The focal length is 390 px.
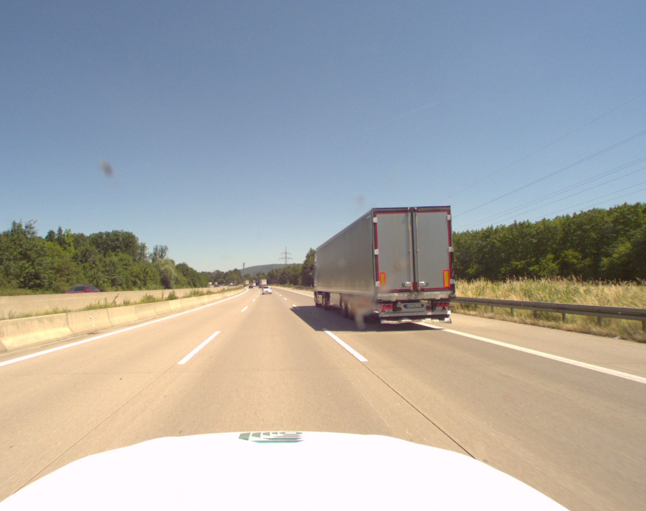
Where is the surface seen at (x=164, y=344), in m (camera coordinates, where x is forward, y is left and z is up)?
(9.99, 4.35, -2.37)

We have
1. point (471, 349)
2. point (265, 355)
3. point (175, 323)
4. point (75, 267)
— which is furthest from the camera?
point (75, 267)

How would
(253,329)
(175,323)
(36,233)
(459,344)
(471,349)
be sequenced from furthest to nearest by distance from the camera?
(36,233) → (175,323) → (253,329) → (459,344) → (471,349)

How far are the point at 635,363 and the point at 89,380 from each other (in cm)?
940

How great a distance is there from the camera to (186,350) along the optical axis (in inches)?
353

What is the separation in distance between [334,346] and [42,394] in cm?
621

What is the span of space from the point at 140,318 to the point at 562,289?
66.7 feet

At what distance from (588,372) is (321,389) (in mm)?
4398

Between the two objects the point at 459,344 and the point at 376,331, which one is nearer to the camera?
the point at 459,344

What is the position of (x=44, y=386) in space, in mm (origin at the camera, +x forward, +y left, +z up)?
(5524, 4467, -2042)

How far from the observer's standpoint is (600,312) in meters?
12.3

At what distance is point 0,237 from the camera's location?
46.0m

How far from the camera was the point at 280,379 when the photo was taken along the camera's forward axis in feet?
19.8

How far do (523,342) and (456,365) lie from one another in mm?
3557

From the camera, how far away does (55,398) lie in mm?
4794

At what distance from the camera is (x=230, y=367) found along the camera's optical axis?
6.99 m

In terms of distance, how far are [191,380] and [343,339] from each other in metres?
5.36

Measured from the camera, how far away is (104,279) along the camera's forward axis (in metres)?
65.3

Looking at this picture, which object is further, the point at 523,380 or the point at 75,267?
the point at 75,267

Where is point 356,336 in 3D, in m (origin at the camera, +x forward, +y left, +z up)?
(11.21, -0.86, -2.27)

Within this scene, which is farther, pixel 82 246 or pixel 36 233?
pixel 82 246

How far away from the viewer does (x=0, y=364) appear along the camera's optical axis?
283 inches

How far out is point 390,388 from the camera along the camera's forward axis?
18.5 feet
